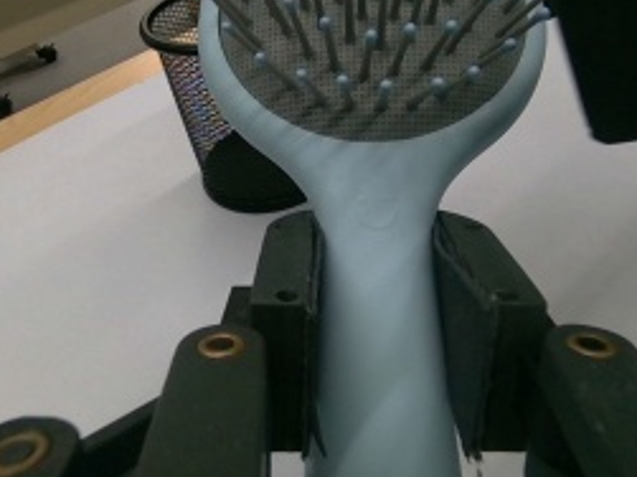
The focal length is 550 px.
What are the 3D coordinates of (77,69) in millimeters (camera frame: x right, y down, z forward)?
(-828, -580, 1871)

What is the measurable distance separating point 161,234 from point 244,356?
0.799ft

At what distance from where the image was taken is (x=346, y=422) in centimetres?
8.3

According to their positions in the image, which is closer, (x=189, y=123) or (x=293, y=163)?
(x=293, y=163)

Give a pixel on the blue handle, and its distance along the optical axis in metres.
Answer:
(376, 303), 0.087 metres

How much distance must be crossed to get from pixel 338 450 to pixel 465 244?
3.7cm

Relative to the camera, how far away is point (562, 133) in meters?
0.308

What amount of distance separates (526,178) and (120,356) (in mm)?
217

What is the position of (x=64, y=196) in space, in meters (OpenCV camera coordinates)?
(-0.157, -0.026, 0.339)

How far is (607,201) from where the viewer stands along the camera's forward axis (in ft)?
0.869

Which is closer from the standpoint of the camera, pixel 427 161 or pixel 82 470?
pixel 82 470

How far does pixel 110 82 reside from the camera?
0.480 m

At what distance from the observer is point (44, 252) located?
0.999 ft

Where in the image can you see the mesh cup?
[211, 117]

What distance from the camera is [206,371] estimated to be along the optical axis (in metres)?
0.066

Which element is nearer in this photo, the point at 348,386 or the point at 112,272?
the point at 348,386

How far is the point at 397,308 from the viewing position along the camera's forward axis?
0.087 meters

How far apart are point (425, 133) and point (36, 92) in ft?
6.556

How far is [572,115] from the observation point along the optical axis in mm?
317
